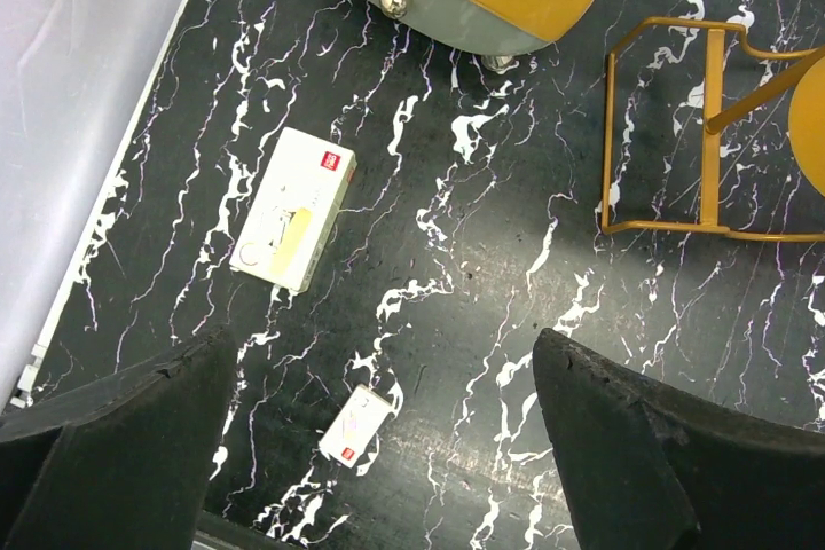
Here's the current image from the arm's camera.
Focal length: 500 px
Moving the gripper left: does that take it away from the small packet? no
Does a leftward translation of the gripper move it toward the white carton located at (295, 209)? yes
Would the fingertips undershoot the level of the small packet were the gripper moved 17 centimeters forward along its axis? no
